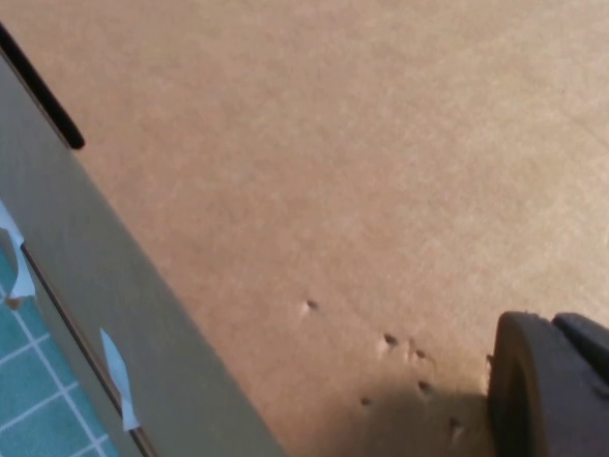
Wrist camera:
Looking at this photo, what's the depth of the box @ (338,162)?
~5.8 inches
How far is it from the box @ (338,162) over to point (599,107)?
~3.1 inches
Please estimate how far point (283,267) lies from point (453,180).
~1.9 inches
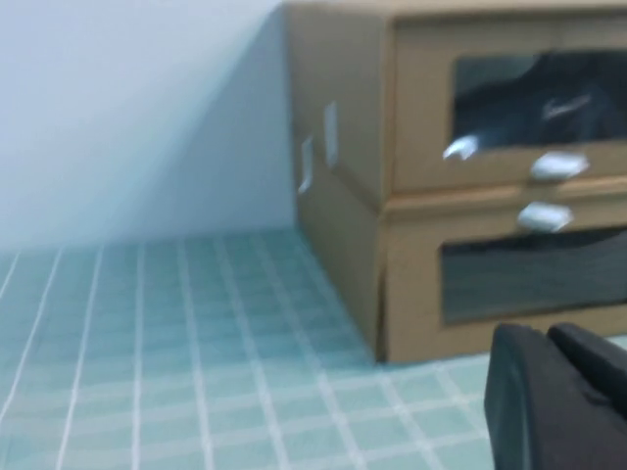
Looking at this photo, what's the depth of point (181,356)?
~20.0 inches
How far is it from the pale wall @ (128,109) over to point (168,237)?
~6.4 inches
Please estimate how far point (181,356) lies from point (578,117).
~14.4 inches
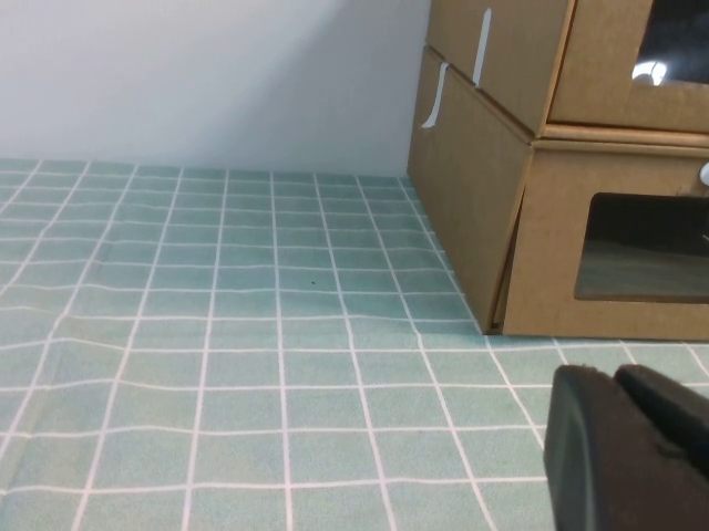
Looking at this photo, what's the depth of the white wall @ (209,79)?
~27.0 inches
How far is it from point (178,373) over to the white wall @ (209,79)?
~14.9 inches
Please estimate how far point (346,440) lies from point (242,455).
~2.3 inches
